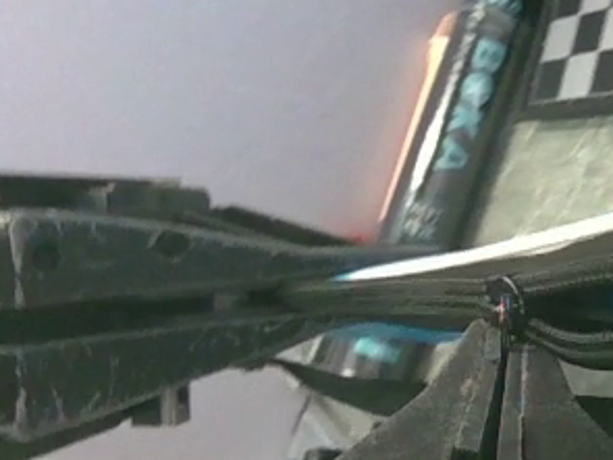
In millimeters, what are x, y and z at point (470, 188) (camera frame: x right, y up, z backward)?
(136, 35, -749)

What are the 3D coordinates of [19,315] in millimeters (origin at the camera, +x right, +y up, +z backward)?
(-64, -20, -234)

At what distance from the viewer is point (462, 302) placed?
0.164 metres

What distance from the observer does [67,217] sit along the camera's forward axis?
237 millimetres

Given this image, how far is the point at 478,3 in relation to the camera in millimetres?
743

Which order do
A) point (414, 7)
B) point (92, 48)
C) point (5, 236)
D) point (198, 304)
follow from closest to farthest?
point (5, 236)
point (198, 304)
point (92, 48)
point (414, 7)

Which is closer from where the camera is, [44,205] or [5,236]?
[5,236]

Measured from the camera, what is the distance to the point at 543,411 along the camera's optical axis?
0.320ft

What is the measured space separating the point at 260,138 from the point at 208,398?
253 millimetres

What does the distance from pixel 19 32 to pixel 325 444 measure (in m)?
0.438

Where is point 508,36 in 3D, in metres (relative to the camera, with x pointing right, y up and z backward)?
(0.165, 0.161, -0.733)

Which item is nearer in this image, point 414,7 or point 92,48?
point 92,48

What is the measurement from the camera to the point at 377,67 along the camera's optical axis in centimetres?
88.2

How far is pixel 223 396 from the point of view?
91.4 cm

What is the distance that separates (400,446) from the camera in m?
0.091

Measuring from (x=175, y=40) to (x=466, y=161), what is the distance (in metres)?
0.270

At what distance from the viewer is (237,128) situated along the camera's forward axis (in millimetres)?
854

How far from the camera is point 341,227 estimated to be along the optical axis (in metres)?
0.908

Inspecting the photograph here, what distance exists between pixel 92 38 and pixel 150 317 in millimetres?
587

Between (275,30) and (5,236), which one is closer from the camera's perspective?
(5,236)

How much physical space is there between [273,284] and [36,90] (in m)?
0.581

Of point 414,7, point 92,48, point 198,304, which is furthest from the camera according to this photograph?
point 414,7

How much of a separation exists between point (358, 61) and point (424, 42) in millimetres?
72
